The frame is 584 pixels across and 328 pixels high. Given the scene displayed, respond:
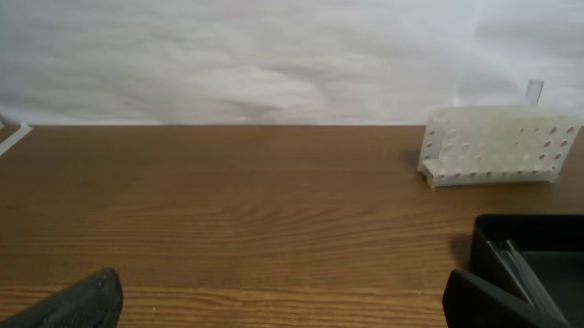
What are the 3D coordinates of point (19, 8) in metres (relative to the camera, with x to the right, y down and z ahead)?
(-0.472, -0.270, 0.556)

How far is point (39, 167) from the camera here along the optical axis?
505 millimetres

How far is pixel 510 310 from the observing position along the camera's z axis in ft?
0.232

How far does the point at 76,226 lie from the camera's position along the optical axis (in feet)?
1.254

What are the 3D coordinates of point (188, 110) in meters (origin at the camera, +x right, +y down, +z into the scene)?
(-0.201, -0.103, 0.639)

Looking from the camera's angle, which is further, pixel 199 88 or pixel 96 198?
pixel 199 88

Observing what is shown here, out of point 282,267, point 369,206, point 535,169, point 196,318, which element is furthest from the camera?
point 535,169

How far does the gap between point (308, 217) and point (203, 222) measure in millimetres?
126

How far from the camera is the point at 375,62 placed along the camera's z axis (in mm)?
590

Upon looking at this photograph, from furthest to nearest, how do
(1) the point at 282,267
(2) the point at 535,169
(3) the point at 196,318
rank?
(2) the point at 535,169
(1) the point at 282,267
(3) the point at 196,318

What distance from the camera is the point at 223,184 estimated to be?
46.2 centimetres

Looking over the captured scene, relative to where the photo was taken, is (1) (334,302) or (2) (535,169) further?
(2) (535,169)

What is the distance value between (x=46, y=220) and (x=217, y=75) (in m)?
0.356

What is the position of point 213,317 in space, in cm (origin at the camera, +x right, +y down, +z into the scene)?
(-6.8, 13.2, 28.0)

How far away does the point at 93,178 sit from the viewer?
475mm

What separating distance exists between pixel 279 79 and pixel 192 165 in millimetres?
226

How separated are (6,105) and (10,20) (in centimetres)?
17.4

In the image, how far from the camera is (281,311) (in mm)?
288

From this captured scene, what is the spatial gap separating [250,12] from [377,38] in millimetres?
221

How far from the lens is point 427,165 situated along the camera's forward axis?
1.523ft

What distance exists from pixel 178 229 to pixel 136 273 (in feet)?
0.231

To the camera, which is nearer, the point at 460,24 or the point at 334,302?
the point at 334,302

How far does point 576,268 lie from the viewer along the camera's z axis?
1.072ft
